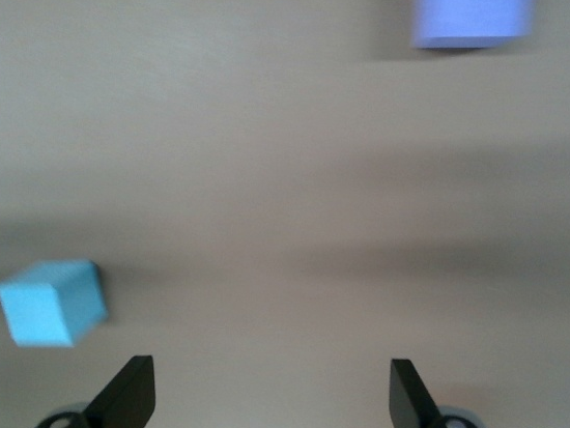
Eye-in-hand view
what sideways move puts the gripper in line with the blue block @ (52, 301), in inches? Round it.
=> 9 in left.
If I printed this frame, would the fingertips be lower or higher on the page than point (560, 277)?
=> The fingertips are lower in the frame.
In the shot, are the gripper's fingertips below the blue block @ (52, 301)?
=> Yes.
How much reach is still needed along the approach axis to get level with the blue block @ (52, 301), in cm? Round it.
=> 21 cm along the approach axis.
